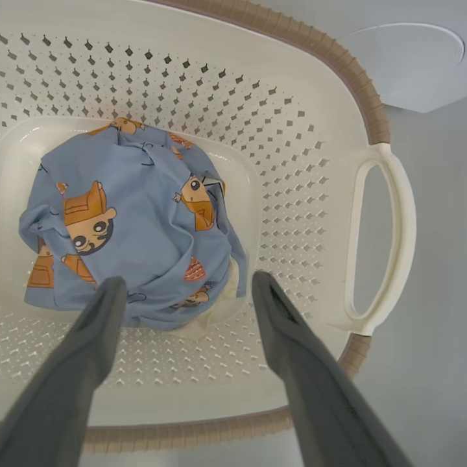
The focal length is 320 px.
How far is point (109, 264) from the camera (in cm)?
23.4
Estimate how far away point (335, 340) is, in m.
0.198
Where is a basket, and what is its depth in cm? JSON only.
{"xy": [316, 59], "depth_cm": 18.0}
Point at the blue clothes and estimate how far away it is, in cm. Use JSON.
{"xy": [141, 220], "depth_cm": 23.8}
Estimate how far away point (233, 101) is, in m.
0.241
